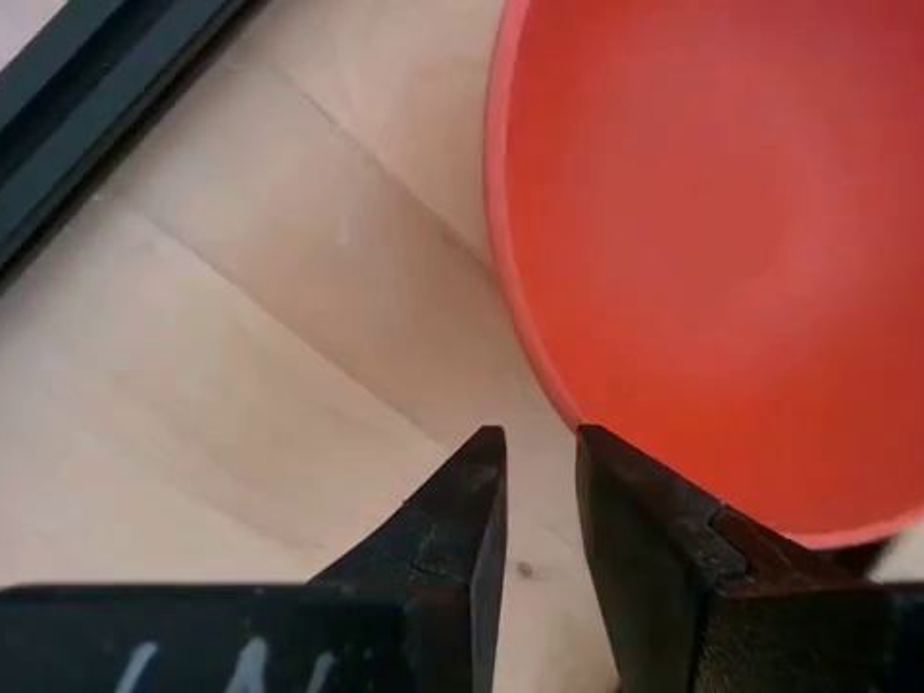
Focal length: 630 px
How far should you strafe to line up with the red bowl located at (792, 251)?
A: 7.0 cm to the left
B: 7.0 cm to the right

B

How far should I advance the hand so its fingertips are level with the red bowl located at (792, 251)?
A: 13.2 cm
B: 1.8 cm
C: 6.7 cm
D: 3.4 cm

C

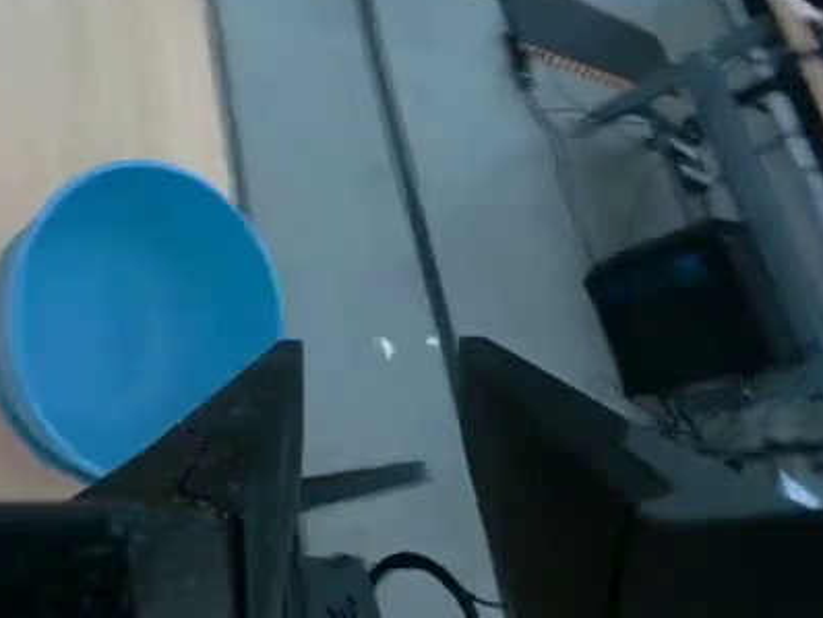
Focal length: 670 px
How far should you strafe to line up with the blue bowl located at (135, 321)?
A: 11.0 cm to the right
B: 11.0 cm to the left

B

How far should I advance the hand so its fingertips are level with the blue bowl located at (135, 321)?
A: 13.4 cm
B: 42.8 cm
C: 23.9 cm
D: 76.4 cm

C

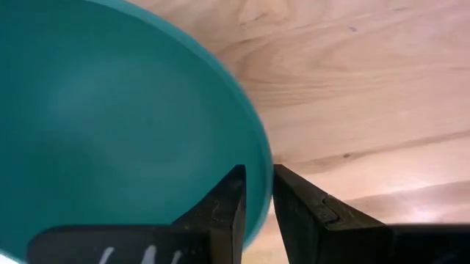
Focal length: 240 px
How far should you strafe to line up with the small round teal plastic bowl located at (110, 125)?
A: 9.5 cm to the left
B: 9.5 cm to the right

A

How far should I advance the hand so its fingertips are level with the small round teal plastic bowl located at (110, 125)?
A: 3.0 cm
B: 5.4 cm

B

